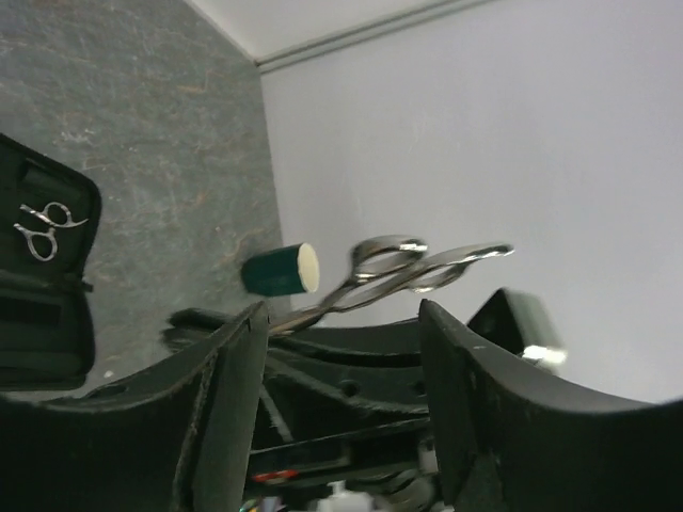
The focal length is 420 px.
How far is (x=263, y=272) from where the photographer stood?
689mm

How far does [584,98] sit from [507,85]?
0.458 feet

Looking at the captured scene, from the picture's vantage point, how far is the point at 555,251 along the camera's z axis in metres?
0.776

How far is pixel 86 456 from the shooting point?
51mm

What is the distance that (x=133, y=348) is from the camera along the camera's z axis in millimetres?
466

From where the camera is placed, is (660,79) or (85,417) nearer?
(85,417)

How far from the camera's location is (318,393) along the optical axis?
0.184 m

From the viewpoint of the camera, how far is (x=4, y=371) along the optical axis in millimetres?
310

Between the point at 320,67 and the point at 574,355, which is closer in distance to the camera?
the point at 574,355

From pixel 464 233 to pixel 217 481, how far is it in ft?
2.570

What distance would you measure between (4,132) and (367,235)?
24.36 inches

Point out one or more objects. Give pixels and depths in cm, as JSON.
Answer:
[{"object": "scissors", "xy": [411, 270], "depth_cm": 16.6}, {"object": "case", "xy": [43, 309], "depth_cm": 36.1}]

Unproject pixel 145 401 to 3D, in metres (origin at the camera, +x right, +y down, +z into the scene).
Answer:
(-0.031, 0.022, 0.064)

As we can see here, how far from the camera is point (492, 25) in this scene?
2.675 feet

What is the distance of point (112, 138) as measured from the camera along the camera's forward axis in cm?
48.4

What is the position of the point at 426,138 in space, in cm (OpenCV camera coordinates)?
(16.0, -24.3, 84.9)

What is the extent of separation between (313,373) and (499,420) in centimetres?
12.8
